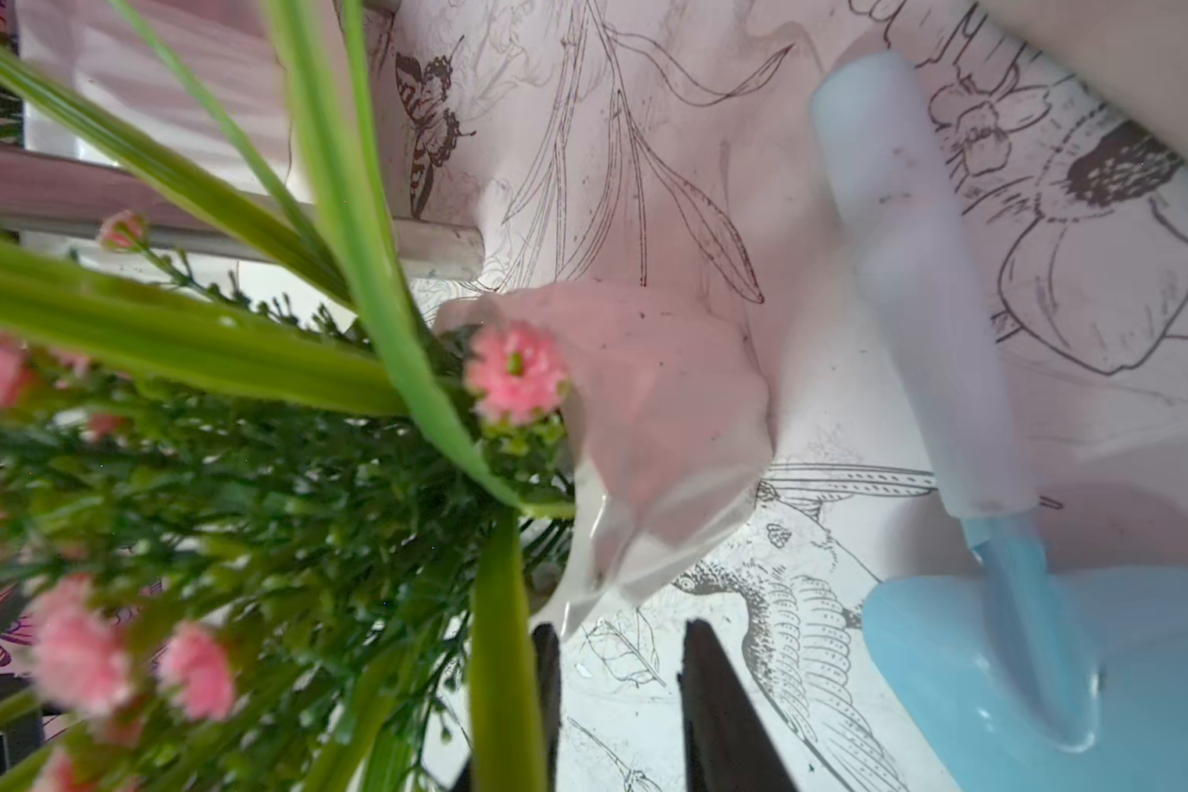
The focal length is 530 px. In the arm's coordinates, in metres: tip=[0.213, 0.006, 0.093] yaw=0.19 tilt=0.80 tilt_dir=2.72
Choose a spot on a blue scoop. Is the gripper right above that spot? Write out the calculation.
Blue scoop: at (1107, 697)
Where the gripper would land: (804, 523)
Offset right in the picture: about 0.068 m
Offset up in the picture: about -0.010 m
Picture right, in the arm's axes = (cos(yaw), sin(yaw)) = (cos(0.19), sin(0.19)) = (0.982, 0.189)
Picture up, in the arm's axes = (-sin(yaw), cos(yaw)) = (-0.189, 0.982)
Move = offset right * picture right + offset up * picture up = 0.068 * (0.982, 0.189) + (-0.010) * (-0.189, 0.982) = (0.069, 0.003) m
New position = tip + move = (0.213, 0.006) + (0.069, 0.003) = (0.282, 0.009) m
Length of the move = sqrt(0.069^2 + 0.003^2) = 0.069 m
Lined up (within 0.02 m)? 0.069 >= 0.02, so no
